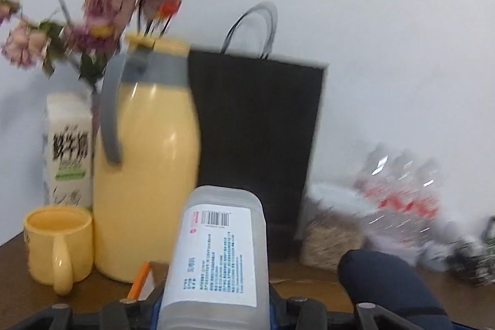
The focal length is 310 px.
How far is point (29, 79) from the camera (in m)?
0.578
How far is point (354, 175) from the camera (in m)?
0.581
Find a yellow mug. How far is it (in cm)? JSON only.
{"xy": [58, 244], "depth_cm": 32.4}
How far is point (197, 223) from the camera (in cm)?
13.1
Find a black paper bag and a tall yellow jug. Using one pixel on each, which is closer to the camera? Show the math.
Black paper bag: pixel (258, 140), depth: about 47.5 cm
Tall yellow jug: pixel (148, 182), depth: about 36.0 cm
Comparison: 36.0 < 47.5
Closer to the camera: tall yellow jug
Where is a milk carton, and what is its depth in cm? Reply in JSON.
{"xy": [69, 152], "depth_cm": 44.1}
